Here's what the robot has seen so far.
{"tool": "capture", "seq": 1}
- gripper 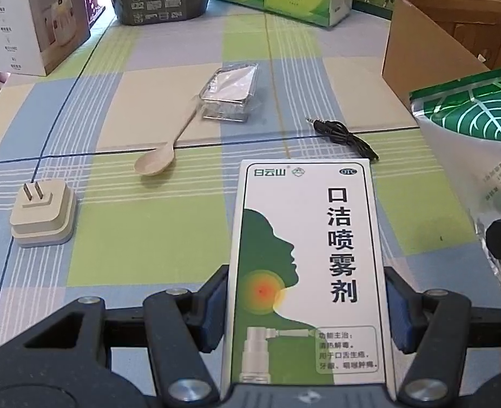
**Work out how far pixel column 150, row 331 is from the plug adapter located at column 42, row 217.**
30.0 centimeters

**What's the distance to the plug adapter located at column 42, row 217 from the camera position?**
33.3 centimeters

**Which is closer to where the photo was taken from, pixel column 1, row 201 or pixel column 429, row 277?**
pixel column 429, row 277

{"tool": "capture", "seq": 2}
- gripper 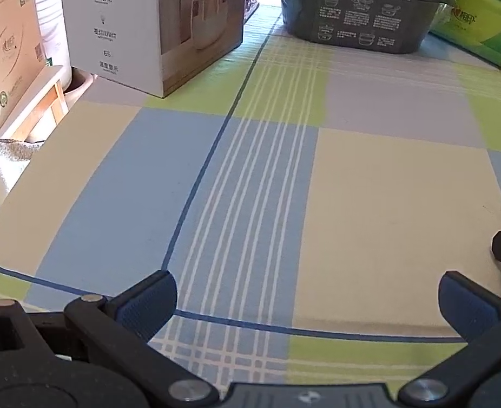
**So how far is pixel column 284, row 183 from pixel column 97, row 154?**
13.6 centimeters

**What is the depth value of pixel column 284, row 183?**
26.2 centimeters

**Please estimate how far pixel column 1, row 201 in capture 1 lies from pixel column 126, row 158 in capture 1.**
15.3 centimeters

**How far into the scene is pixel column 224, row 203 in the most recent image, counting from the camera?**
24.9 centimeters

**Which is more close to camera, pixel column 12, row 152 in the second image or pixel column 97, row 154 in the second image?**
pixel column 97, row 154 in the second image

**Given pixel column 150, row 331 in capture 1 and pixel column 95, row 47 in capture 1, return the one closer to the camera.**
pixel column 150, row 331 in capture 1

